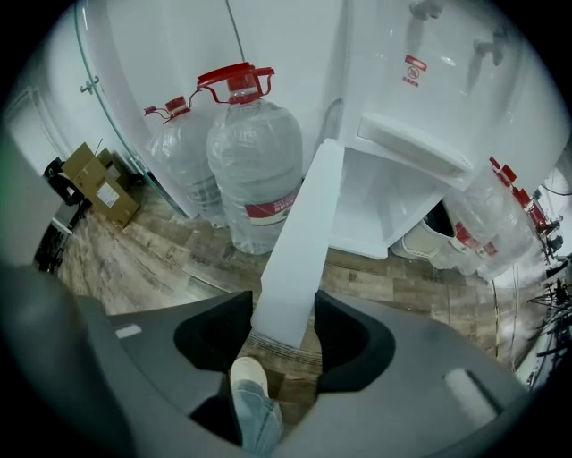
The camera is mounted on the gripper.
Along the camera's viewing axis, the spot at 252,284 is 47.1 centimetres out.
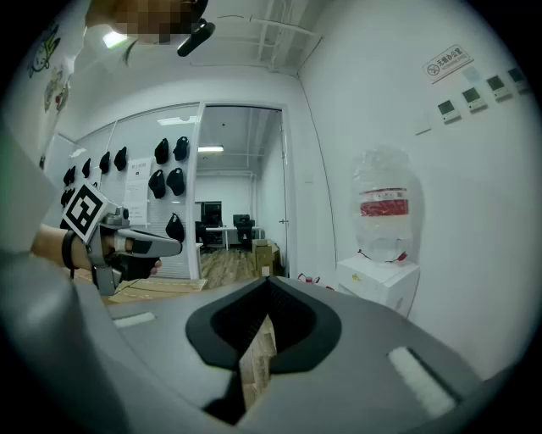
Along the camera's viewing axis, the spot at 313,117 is 113.3 centimetres out.
